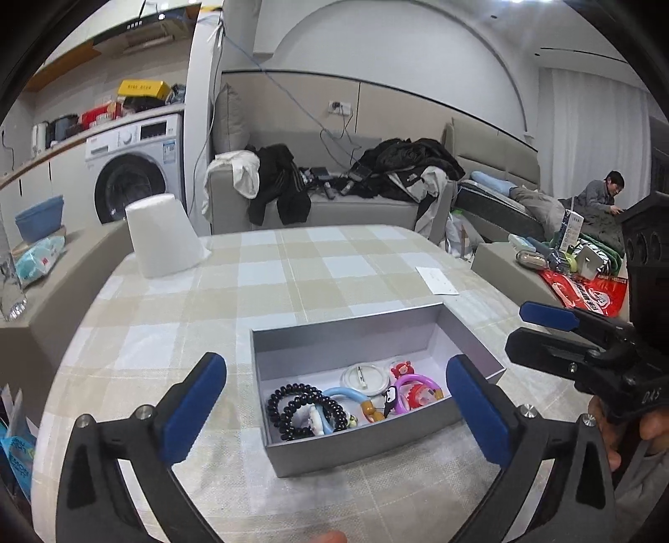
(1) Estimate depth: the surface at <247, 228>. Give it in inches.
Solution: 44.1 in
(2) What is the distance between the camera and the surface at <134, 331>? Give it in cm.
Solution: 24.4 cm
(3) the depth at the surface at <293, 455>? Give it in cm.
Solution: 12.3 cm
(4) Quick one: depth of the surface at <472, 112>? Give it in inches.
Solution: 72.9 in
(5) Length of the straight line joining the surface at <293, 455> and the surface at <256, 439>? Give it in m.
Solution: 0.064 m
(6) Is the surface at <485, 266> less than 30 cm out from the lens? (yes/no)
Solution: No
